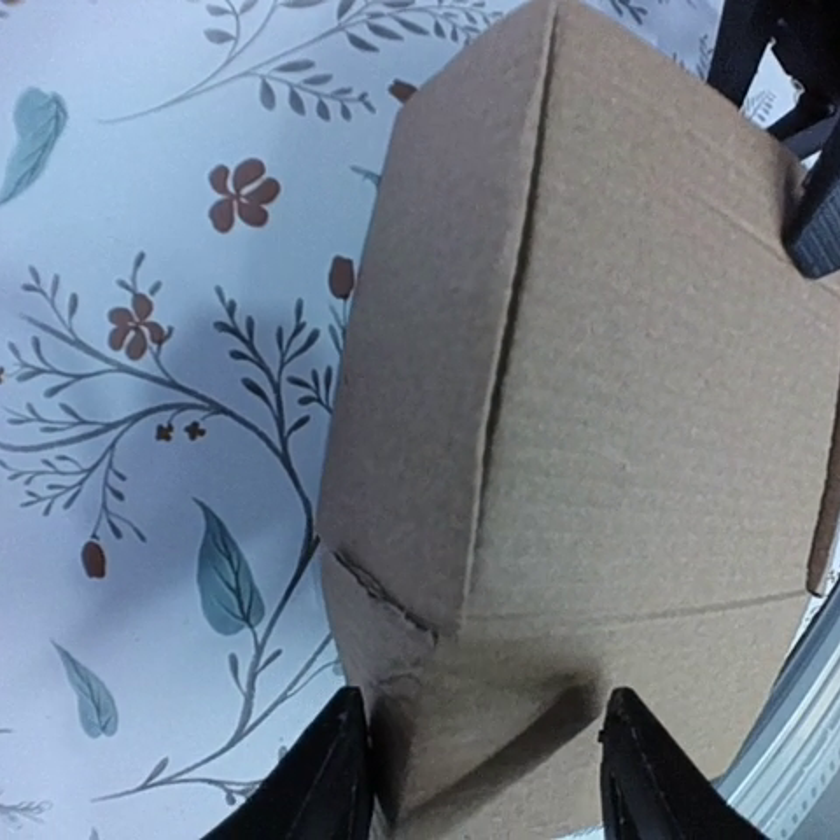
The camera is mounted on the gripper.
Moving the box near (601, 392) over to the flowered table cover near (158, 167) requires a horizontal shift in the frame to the left.
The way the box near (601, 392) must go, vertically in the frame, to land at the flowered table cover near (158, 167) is up.
